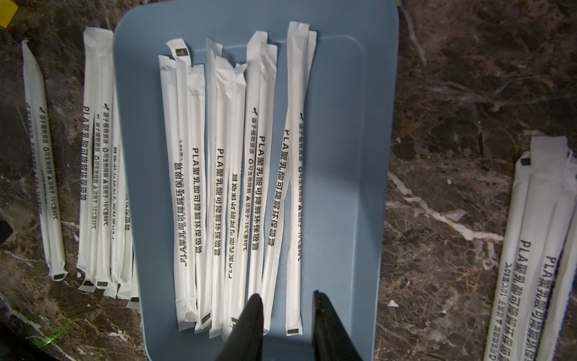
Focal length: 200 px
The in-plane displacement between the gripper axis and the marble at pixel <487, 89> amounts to 0.137m to the right and 0.081m up.
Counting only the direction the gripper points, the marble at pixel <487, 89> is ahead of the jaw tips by 0.089m.
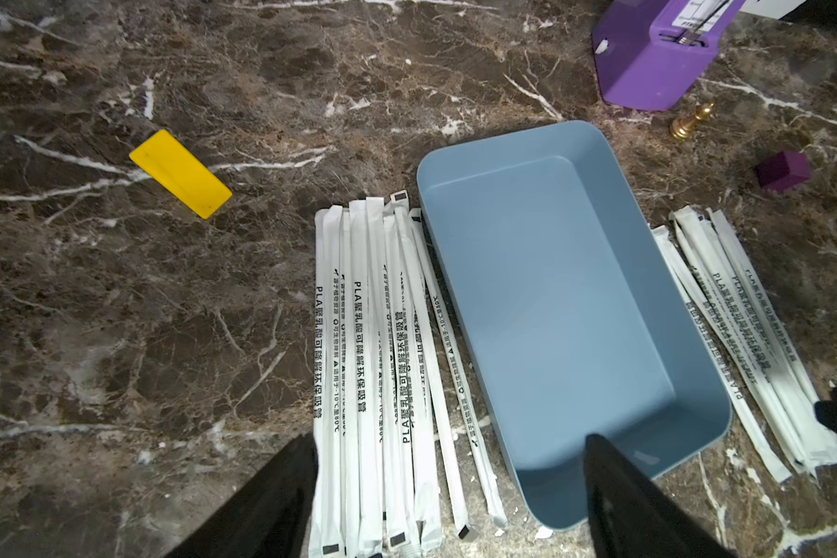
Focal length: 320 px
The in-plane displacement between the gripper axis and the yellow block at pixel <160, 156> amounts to 0.201m to the left and 0.054m up.
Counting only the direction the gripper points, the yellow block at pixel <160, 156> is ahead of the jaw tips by 0.174m.
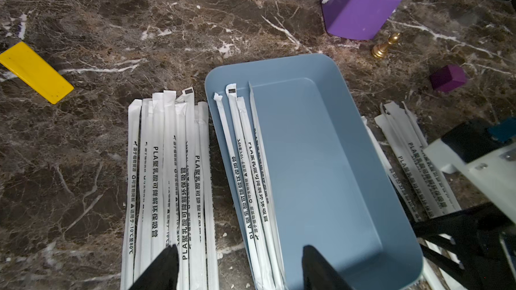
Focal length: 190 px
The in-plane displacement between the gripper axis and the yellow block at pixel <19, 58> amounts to 0.228m to the left and 0.072m up.
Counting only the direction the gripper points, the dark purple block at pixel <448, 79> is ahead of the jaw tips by 0.271m.
